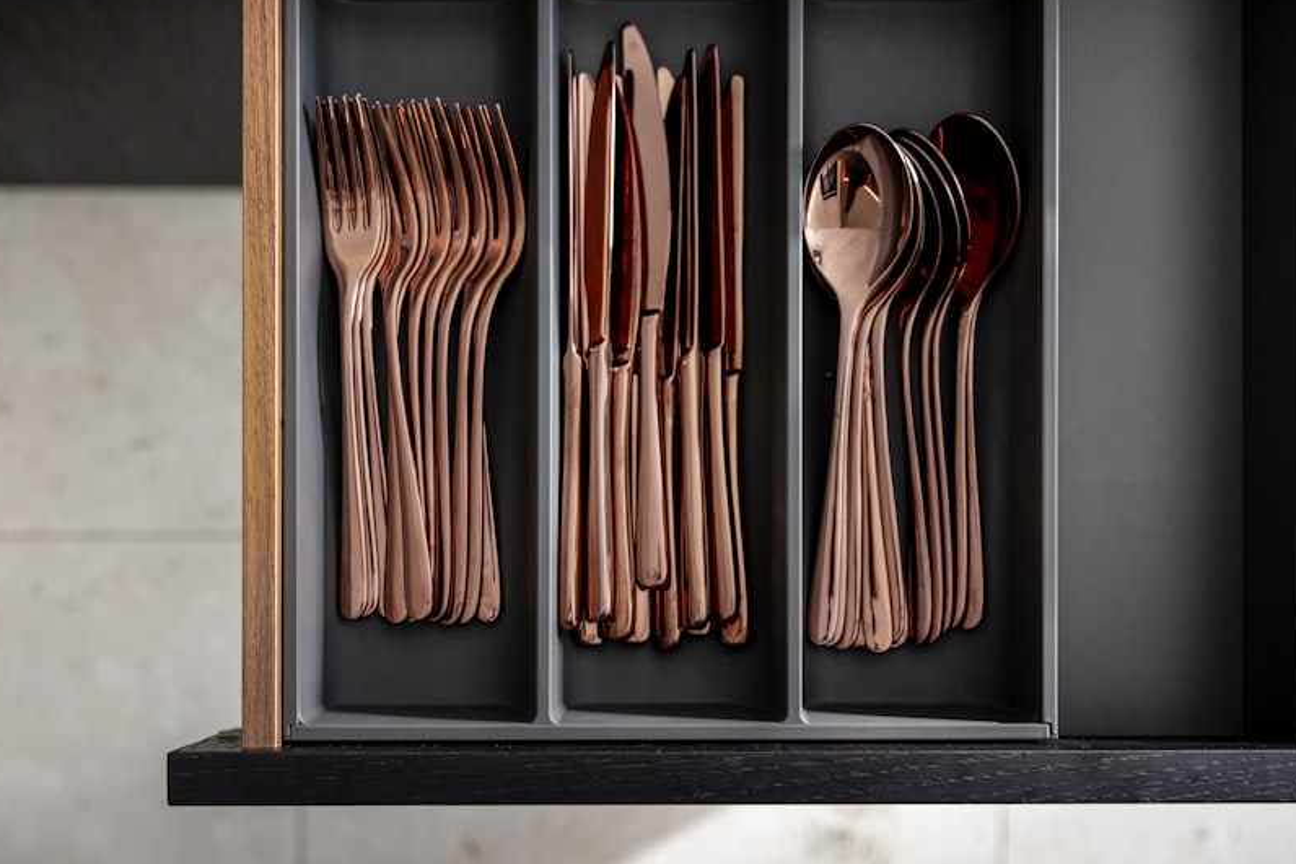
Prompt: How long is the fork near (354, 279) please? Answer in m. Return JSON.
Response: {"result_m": 0.204}

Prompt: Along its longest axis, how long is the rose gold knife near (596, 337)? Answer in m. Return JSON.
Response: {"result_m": 0.226}

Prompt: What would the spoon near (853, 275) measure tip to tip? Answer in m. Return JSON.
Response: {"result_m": 0.205}

